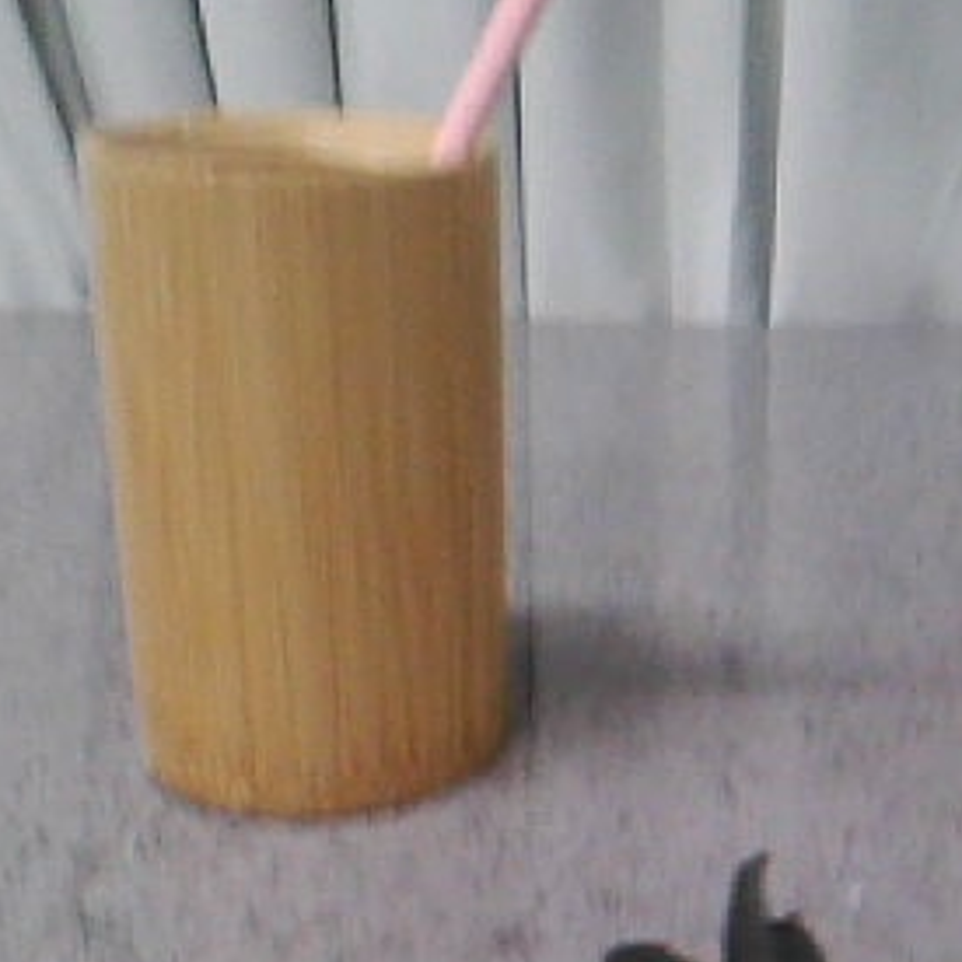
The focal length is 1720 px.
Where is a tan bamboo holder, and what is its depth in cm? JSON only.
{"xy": [292, 278], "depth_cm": 31.6}
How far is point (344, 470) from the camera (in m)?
0.33
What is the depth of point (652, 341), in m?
0.75
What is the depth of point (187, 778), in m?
0.36
